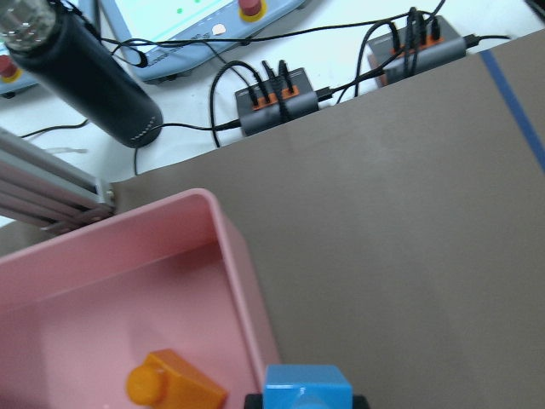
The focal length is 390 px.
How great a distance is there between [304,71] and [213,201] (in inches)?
11.41

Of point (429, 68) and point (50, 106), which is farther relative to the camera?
point (50, 106)

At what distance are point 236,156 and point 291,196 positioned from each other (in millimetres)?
68

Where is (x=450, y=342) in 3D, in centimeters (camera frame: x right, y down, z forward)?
(13.4, 10.6, 29.9)

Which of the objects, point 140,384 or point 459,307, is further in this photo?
point 459,307

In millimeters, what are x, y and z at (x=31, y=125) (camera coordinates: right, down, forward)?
(-353, -113, 573)

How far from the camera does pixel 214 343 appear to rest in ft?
1.086

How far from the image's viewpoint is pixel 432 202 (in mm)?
329

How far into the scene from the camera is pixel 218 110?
0.519 meters

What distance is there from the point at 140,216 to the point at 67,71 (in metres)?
0.201

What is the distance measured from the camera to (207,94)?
529mm

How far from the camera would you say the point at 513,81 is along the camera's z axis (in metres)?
0.343

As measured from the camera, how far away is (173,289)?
350 mm

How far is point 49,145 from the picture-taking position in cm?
55.7

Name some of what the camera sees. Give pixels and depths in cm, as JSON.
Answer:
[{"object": "tablet", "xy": [197, 17], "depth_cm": 52.2}, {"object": "black bottle", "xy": [81, 81], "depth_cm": 39.0}]

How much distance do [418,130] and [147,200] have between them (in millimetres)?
258

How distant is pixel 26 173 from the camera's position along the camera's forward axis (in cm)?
27.7

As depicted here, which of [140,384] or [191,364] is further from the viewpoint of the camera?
[191,364]
